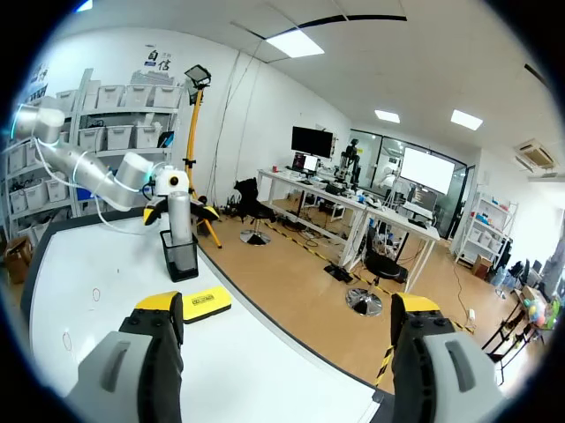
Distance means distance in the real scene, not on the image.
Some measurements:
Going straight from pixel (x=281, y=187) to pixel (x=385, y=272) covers 3.04 m.
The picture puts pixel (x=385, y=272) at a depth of 1.21 m.
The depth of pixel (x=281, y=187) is 3.93 m.
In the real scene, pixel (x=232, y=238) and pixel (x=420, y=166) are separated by 2.30 m, point to point.
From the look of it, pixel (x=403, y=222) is 1.47 m from the camera.
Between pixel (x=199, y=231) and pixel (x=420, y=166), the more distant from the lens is pixel (x=199, y=231).
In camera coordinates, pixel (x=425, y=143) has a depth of 3.85 m.
